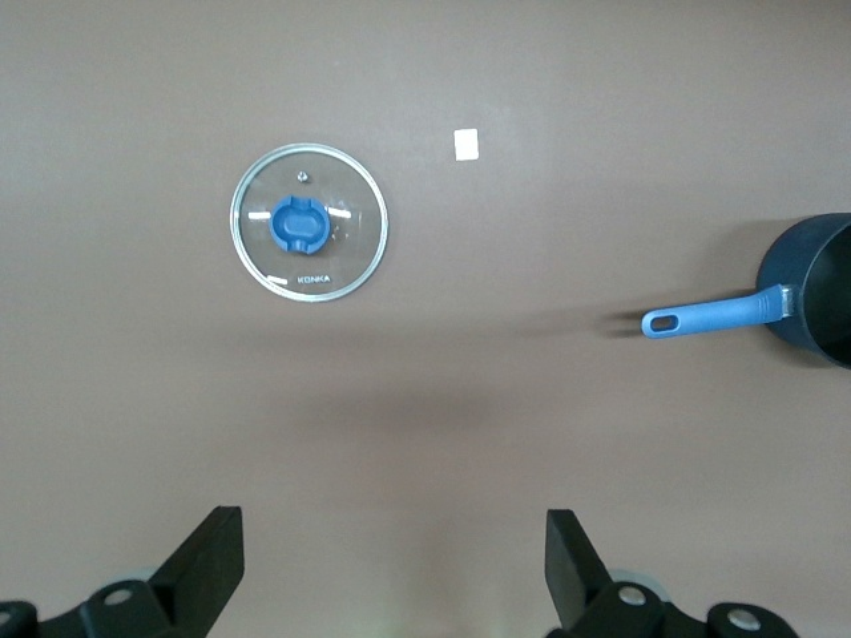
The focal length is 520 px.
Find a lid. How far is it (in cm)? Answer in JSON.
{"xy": [309, 212], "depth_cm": 53.1}
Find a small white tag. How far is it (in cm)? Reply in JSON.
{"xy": [466, 136], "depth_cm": 56.2}
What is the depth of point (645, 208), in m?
0.583
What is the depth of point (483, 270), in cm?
59.3
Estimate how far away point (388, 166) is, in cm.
56.7
